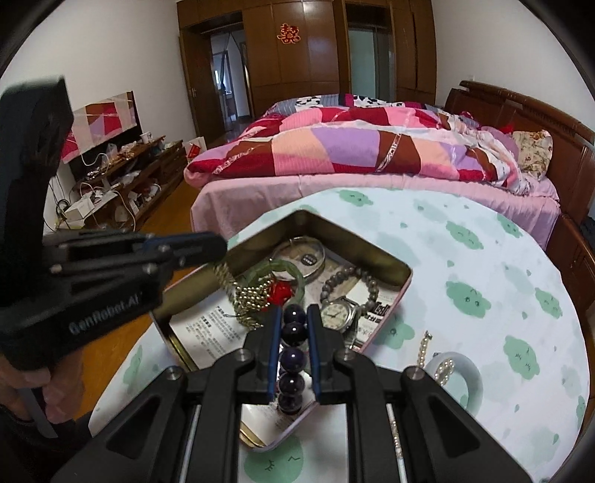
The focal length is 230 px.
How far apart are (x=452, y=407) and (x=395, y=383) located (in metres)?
0.024

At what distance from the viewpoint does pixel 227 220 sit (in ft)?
2.773

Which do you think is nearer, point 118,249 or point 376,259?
point 118,249

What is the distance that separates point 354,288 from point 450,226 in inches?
8.06

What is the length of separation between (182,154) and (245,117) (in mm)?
2572

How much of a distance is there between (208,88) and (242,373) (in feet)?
13.413

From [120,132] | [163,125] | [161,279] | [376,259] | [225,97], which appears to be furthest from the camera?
[225,97]

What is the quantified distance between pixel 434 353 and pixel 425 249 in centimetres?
14.5

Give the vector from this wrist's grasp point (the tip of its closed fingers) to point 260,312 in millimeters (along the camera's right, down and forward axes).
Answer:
(-28, 15, 66)

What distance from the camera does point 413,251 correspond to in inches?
10.38

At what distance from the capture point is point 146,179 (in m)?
1.611

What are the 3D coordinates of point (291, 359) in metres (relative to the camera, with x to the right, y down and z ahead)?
(0.000, 0.053, 0.105)

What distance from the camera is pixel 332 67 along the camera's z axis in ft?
7.245

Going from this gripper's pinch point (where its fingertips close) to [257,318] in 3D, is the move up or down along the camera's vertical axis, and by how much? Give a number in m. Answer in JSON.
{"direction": "down", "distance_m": 0.021}

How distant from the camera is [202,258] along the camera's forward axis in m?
0.132

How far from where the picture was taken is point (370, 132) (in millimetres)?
757

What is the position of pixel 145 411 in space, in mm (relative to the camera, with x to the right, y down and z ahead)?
(-45, 50, 48)

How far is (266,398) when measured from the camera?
0.066 meters

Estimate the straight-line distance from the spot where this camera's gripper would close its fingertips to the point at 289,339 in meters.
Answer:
0.021

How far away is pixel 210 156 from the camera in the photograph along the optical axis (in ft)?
2.708

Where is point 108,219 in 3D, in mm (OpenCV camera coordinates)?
(-1285, -239, 1212)

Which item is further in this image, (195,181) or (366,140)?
(195,181)

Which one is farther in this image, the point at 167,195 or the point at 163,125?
the point at 163,125

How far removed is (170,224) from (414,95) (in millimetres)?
3339

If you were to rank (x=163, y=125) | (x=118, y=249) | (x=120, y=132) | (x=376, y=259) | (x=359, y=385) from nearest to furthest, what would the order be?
1. (x=359, y=385)
2. (x=118, y=249)
3. (x=376, y=259)
4. (x=120, y=132)
5. (x=163, y=125)

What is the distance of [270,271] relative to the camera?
23.9cm

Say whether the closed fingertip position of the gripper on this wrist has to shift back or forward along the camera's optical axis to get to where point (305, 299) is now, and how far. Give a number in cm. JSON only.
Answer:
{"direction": "forward", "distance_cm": 9.2}
